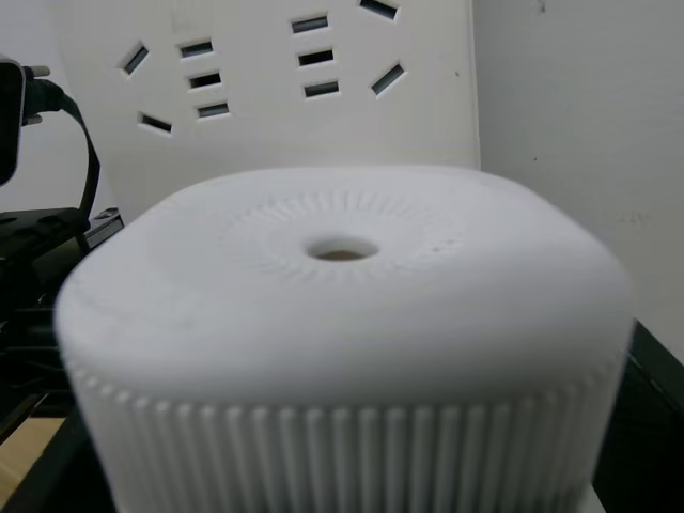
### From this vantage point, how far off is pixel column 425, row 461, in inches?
About 1.8 inches.

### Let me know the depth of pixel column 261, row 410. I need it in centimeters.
Pixel column 261, row 410 sits about 4.3 centimeters away.

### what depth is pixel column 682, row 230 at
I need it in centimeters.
19.3 centimeters, roughly.

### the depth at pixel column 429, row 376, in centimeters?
Depth: 4.4 centimeters.

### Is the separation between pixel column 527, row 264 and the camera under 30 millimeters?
no

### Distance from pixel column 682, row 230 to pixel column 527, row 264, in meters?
I'd say 0.188 meters.

